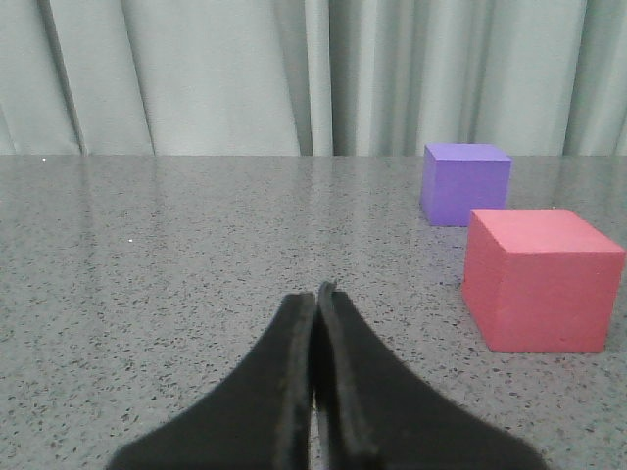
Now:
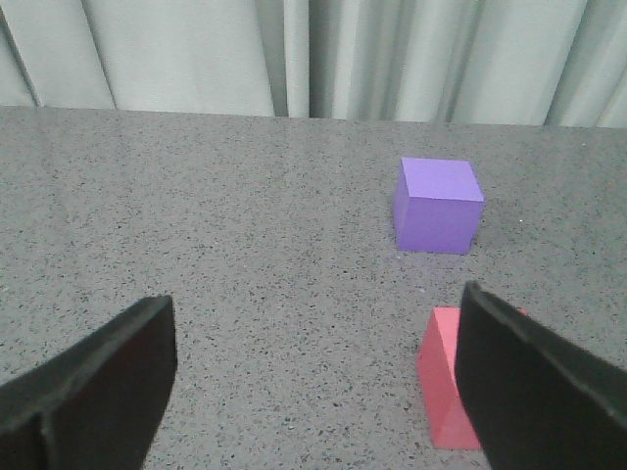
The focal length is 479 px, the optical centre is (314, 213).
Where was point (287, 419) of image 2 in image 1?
hidden
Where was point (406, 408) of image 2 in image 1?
[454, 324]
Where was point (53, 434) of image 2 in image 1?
on the gripper
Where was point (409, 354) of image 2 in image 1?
[453, 289]
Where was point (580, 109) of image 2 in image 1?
[595, 137]
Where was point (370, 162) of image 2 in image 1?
[395, 177]
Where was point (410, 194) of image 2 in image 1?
[438, 158]
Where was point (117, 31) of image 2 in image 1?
[161, 83]
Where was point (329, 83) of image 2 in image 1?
[351, 126]
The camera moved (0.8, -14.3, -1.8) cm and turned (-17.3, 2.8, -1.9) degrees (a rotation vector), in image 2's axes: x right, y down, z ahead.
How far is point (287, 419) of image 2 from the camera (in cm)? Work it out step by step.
In image 1: hidden, so can't triangulate
Depth: about 29.7 cm
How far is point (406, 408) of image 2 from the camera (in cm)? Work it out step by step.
In image 1: (454, 324)
Lens distortion: small
With the camera's turn undone = (454, 324) rotated by (17.3, -2.8, 1.9) degrees = (424, 181)
Disparity in y = 181 - 408 = -227 px
Pixels from centre = 181 - 213 = -32 px
Depth = (focal length * move down - pixels from centre * move ahead) / disparity = (479 * (-14.3) - (-32) * (-1.8)) / (-227) = (-6849.7 - 57.6) / (-227) = -6907.3 / (-227) = 30.4 cm
